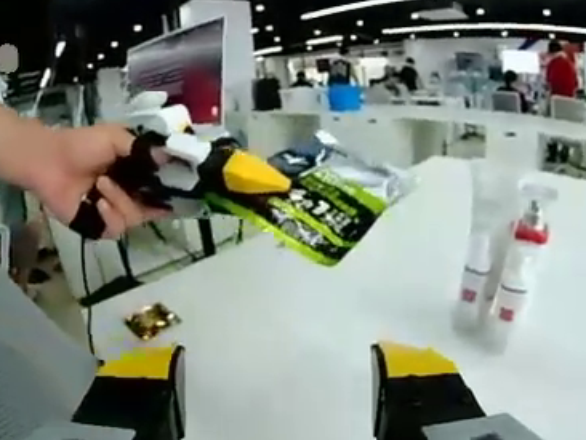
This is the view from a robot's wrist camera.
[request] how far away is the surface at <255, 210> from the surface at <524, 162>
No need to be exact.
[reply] 93 in
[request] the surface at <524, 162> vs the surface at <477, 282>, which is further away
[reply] The surface at <524, 162>
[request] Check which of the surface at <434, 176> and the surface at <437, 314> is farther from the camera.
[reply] The surface at <434, 176>
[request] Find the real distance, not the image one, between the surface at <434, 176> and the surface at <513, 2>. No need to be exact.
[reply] 213 in
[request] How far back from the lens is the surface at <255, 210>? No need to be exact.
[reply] 10 in
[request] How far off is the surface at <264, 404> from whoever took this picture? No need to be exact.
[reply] 11 in
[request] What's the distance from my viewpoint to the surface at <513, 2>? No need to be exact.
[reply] 148 in
